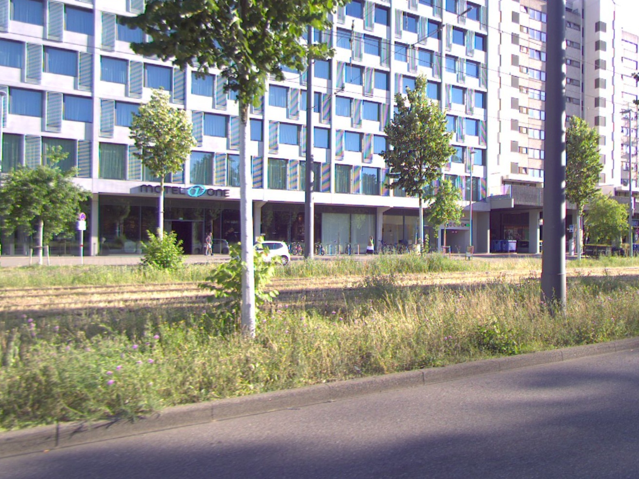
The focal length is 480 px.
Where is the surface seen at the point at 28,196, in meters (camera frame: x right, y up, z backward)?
(-14.58, 2.09, -26.35)

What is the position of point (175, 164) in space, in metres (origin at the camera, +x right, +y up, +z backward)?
(-4.50, 2.32, -15.93)

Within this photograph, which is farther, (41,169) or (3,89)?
(3,89)

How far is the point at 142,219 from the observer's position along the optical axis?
83.1m

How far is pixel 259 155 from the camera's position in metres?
38.3

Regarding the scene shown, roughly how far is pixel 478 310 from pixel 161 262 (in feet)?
39.4

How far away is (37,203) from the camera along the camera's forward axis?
27.0 metres

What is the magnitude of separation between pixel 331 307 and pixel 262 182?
31548 mm

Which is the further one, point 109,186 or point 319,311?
point 109,186

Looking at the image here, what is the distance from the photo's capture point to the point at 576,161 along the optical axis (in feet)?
75.1

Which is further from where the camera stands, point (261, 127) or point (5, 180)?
point (261, 127)

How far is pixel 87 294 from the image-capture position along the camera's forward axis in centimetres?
1027

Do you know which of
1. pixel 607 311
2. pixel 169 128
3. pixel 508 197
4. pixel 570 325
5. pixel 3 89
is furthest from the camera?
pixel 508 197

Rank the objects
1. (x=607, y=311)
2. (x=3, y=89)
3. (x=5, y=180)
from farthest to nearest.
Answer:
(x=3, y=89) > (x=5, y=180) > (x=607, y=311)

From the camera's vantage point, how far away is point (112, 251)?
36519mm

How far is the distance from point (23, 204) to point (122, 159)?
9370 mm

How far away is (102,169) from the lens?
34493 millimetres

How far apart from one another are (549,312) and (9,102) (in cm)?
3547

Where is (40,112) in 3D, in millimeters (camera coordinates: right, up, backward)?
(-17627, 7851, -33048)

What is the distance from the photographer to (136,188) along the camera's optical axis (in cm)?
3490

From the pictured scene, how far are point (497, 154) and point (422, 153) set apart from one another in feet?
149

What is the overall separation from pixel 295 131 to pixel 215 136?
642 cm

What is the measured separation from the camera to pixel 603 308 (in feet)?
21.4
